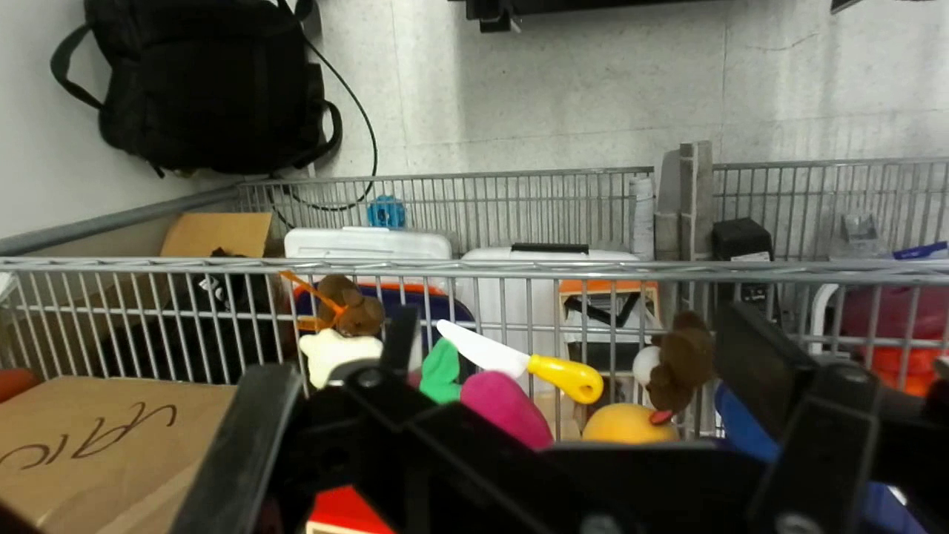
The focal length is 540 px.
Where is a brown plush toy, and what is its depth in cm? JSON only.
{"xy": [360, 317], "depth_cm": 40.9}
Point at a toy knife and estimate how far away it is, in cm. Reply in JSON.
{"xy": [574, 377], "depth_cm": 39.2}
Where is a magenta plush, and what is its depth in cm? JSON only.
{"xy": [495, 397], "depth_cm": 39.0}
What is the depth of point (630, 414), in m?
0.370
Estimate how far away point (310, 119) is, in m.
1.139
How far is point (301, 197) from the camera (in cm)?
123.1
